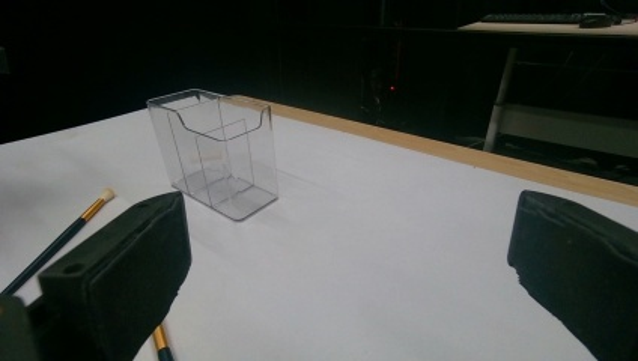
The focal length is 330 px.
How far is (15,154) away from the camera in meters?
0.465

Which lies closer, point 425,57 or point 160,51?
point 160,51

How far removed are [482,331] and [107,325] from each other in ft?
0.728

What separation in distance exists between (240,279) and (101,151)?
13.97 inches

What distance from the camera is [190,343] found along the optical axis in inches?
8.21

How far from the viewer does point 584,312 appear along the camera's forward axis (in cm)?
6.8

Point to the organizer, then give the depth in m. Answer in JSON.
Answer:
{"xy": [214, 154], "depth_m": 0.289}

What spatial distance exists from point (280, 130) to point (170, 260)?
1.525ft

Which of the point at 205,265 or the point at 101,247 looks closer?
the point at 101,247

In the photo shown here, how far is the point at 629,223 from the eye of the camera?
304mm

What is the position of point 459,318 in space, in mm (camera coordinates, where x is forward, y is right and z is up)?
(221, 96, -94)

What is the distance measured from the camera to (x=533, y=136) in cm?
155.4

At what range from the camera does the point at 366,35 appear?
3.953 feet

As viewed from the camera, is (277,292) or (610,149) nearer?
(277,292)

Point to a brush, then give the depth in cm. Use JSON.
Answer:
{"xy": [60, 238], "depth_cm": 29.5}

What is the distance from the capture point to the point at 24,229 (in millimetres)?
314

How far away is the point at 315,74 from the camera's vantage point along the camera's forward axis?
1.739m

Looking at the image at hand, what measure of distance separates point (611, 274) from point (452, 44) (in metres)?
1.132

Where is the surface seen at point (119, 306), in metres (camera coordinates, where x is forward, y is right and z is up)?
(0.064, -0.039, -0.025)
